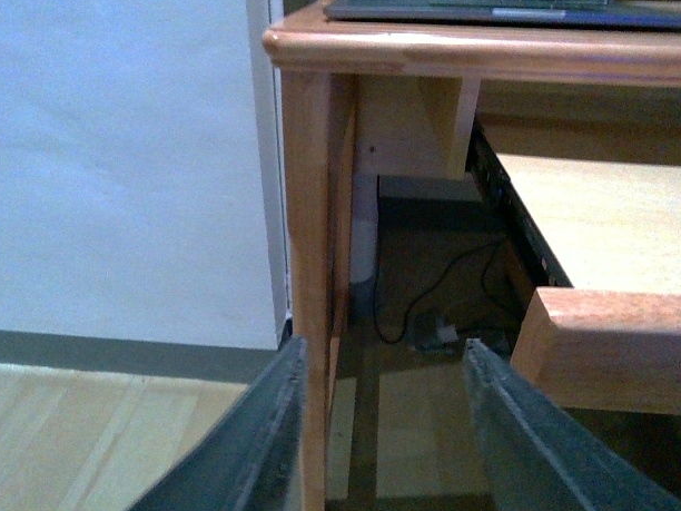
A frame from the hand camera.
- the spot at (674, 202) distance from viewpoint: 11.1 in
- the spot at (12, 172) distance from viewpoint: 28.7 in
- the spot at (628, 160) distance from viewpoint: 13.0 in
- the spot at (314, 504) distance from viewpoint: 26.3 in
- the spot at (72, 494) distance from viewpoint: 30.3 in
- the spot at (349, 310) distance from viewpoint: 44.4 in
